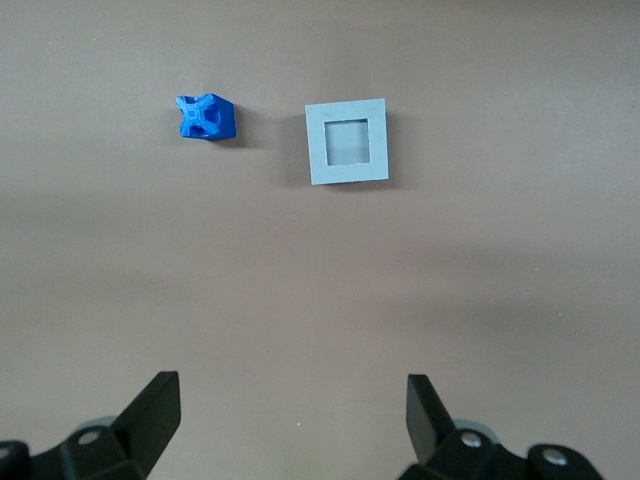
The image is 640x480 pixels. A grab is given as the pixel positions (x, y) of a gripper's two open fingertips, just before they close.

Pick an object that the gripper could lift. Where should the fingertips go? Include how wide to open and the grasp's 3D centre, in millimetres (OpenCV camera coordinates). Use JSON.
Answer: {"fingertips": [[171, 122], [238, 112]], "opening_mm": 84, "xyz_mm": [-145, -148, 462]}

